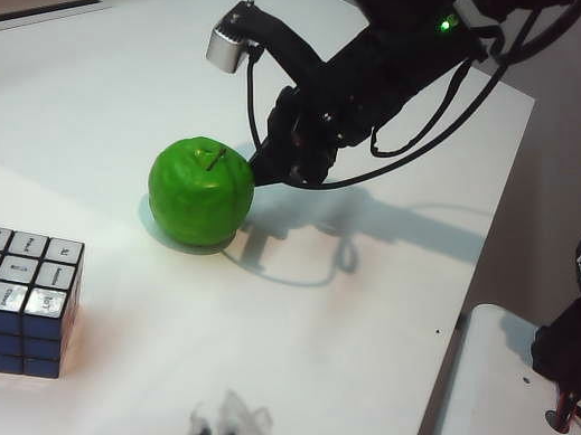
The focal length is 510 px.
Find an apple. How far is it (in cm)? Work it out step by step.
Pixel: (199, 191)
Opposite edges: (174, 241), (223, 144)
Apparent size = √((223 − 174)² + (241 − 144)²) = 109 px
Real size ≈ 8.2 cm
Distance = focal length × real size / apparent size = 510 × 8.2 / 109 = 38.4 cm
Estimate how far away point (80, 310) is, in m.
0.330
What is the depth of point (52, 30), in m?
0.576
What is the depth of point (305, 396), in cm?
33.6
